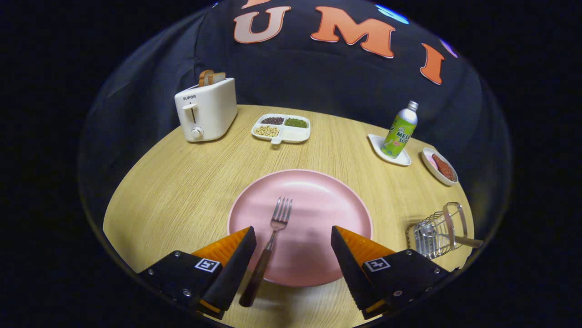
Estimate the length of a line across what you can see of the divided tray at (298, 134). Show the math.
Real span ≈ 15.8 cm
Opposite edges: (251, 129), (310, 129)
Apparent span = 310 - 251 = 59 px
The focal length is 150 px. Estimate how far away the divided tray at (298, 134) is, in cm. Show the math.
Depth = focal length · real span / apparent span = 150 · 15.8 / 59 = 40.2 cm
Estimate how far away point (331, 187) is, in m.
0.250
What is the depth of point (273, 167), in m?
0.290
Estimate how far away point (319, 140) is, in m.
0.388
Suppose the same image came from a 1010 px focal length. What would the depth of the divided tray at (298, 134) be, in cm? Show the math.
Depth = focal length · real span / apparent span = 1010 · 15.8 / 59 = 270.5 cm
